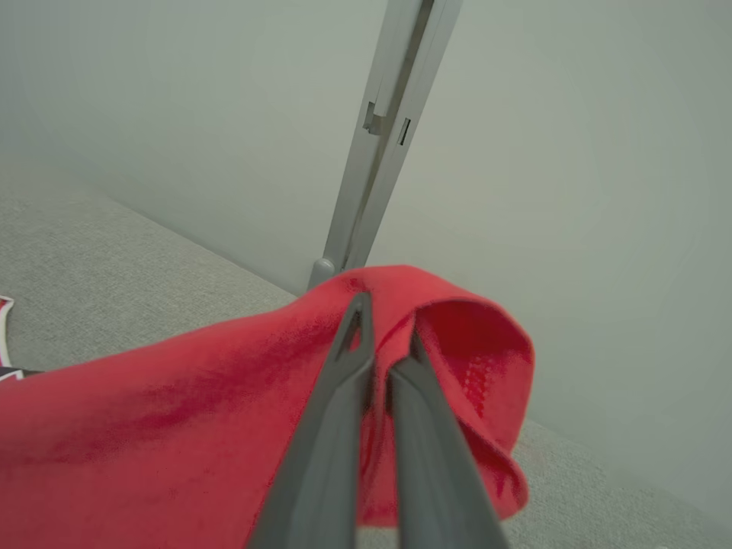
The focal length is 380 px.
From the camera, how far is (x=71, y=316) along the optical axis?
0.268 meters

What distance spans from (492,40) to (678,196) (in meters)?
0.289

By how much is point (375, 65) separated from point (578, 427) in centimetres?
66.5

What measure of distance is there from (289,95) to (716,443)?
848 mm

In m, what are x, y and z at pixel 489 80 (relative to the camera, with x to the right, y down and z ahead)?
(0.150, -0.237, 0.457)

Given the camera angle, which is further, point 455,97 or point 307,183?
point 307,183

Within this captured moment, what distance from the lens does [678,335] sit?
520 mm

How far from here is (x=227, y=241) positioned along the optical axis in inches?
28.49

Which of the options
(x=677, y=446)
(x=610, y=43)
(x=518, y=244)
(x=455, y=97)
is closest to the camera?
(x=610, y=43)

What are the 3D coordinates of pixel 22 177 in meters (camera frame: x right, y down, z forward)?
(-0.378, -0.107, 0.396)

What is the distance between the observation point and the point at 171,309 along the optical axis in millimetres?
304

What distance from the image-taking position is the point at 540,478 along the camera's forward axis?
0.289m

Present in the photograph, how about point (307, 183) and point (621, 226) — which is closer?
point (621, 226)

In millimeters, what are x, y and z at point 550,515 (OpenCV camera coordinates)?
(131, 172, 265)

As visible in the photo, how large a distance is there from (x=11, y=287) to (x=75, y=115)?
624mm

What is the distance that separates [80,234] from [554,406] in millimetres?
716

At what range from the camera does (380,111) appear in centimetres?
51.9

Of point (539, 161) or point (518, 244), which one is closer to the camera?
point (539, 161)

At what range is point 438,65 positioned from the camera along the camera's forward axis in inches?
18.47

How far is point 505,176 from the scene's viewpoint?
502 millimetres

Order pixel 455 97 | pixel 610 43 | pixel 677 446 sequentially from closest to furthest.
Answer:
pixel 610 43 < pixel 455 97 < pixel 677 446

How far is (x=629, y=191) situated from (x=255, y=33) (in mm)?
539

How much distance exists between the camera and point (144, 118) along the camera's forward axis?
25.86 inches
